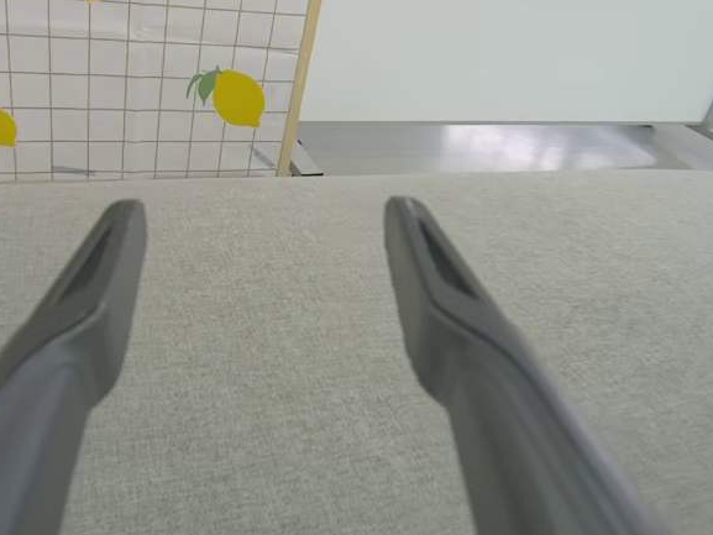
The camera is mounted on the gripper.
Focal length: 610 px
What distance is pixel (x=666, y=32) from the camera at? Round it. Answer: 138 centimetres
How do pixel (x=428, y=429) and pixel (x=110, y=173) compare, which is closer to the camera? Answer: Pixel (x=428, y=429)
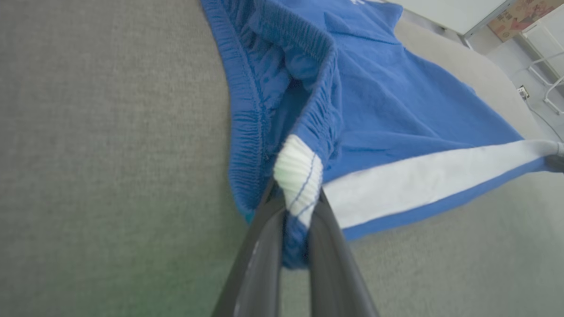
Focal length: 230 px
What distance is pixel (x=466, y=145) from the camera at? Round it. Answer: 18 centimetres
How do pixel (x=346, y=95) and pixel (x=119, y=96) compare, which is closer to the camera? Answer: Pixel (x=119, y=96)
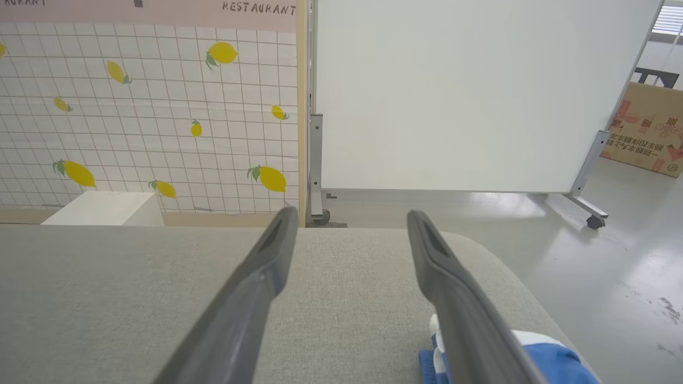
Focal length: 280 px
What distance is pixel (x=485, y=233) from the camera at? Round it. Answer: 107 centimetres
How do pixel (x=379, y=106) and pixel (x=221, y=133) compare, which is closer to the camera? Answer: Pixel (x=221, y=133)
